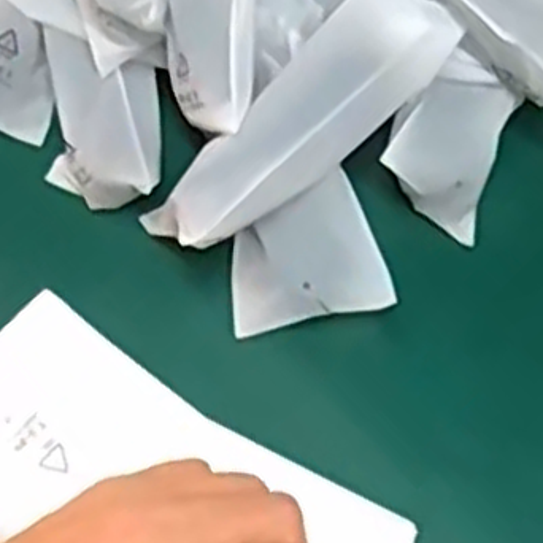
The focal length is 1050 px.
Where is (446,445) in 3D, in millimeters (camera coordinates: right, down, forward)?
(68, 67, 418)

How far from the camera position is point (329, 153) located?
42.6 centimetres

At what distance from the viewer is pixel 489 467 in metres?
0.41

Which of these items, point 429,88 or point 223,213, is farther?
point 429,88

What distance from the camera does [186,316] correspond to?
435 millimetres

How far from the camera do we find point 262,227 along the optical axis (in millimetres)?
428

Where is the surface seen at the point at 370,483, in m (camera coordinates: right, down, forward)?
(0.038, 0.081, 0.414)

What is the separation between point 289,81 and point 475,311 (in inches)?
4.82

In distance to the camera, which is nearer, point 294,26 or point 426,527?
point 426,527

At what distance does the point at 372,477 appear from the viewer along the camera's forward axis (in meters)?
0.42

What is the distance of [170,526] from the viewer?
321 mm

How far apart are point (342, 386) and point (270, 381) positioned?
2.9cm

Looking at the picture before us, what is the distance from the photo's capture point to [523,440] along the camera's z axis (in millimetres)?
416

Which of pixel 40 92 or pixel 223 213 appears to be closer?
pixel 223 213

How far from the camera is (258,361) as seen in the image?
43.0 centimetres

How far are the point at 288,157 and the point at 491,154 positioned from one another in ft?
0.31

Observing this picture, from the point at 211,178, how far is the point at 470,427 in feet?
0.46

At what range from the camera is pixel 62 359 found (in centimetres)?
40.1

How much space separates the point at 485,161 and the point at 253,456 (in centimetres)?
16.0

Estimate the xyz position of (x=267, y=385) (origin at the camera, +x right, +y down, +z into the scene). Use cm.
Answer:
(-0.2, 4.6, 42.8)

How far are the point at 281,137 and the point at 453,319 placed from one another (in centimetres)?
10.4
